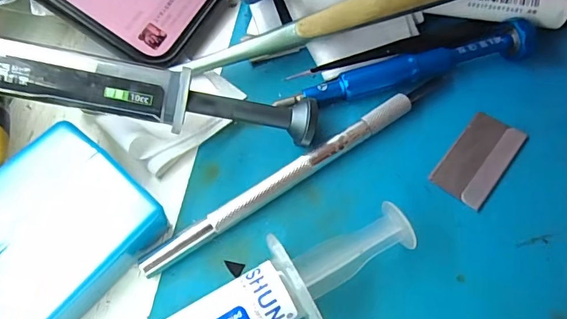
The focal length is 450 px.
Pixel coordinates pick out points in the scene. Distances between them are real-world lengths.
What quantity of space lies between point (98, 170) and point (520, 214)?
0.140 metres

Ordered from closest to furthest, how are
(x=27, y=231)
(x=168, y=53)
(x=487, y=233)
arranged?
(x=27, y=231) → (x=487, y=233) → (x=168, y=53)

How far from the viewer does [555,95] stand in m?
0.179

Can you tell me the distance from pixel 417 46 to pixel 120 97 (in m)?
0.116

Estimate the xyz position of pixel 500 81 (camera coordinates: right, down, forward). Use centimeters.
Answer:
(8.6, -3.1, 18.3)

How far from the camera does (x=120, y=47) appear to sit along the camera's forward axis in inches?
6.88

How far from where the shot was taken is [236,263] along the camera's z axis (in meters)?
0.151

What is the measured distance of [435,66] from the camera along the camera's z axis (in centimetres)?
17.8

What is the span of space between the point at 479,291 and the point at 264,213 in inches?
2.82

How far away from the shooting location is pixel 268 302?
0.125m

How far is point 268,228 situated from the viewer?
15.6 centimetres

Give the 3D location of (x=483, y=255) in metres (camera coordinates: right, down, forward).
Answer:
(0.064, 0.031, 0.152)

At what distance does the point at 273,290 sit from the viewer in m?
0.126

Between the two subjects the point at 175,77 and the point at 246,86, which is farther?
the point at 246,86

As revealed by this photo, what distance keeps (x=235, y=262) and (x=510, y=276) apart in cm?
8.7

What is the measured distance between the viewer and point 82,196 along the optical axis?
13.9cm

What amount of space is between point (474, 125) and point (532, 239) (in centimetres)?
4.5

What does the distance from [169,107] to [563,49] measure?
0.160m

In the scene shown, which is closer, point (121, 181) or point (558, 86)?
point (121, 181)

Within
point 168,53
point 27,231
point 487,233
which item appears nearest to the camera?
point 27,231

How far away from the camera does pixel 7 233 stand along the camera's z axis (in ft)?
0.434

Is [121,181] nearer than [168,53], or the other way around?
[121,181]

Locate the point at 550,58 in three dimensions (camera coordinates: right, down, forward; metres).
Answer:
(0.106, -0.041, 0.184)
